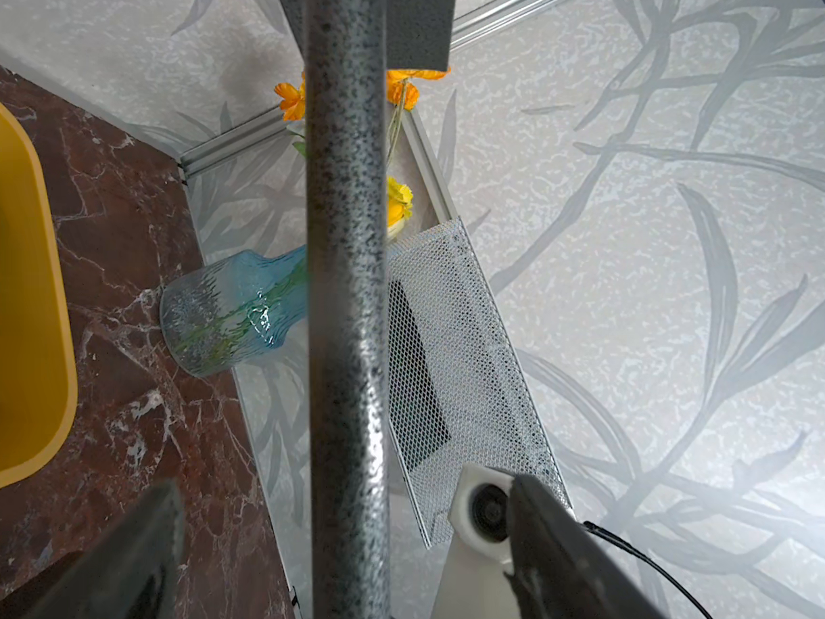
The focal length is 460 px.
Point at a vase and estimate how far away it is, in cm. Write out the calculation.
Location: (228, 310)
Endpoints: (222, 260), (259, 354)
Apparent size = √((259 − 222)² + (354 − 260)²) = 101 px
Real size ≈ 11.5 cm
Distance from the camera = focal length × real size / apparent size = 460 × 11.5 / 101 = 52.4 cm
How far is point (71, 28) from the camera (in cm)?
49.0
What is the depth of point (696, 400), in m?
0.60
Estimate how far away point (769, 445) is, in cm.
58.0
